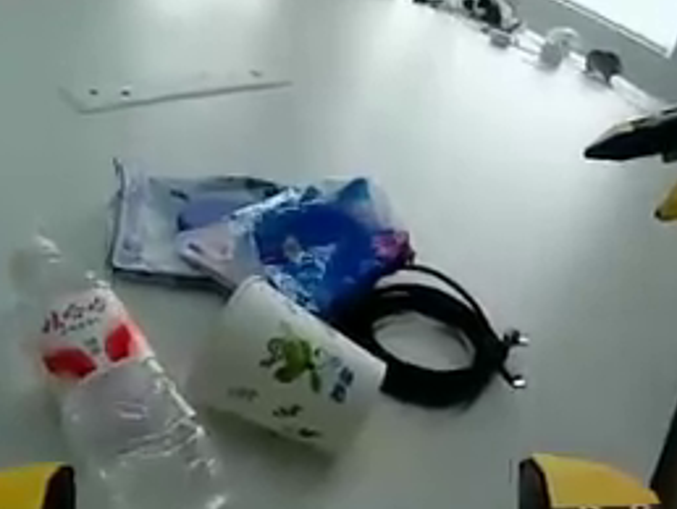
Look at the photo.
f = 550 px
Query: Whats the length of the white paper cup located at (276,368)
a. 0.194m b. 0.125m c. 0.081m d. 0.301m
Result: c.
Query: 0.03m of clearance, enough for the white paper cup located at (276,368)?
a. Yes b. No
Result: b.
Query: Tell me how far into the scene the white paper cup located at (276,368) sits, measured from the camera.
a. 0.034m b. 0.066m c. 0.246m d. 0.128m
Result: c.
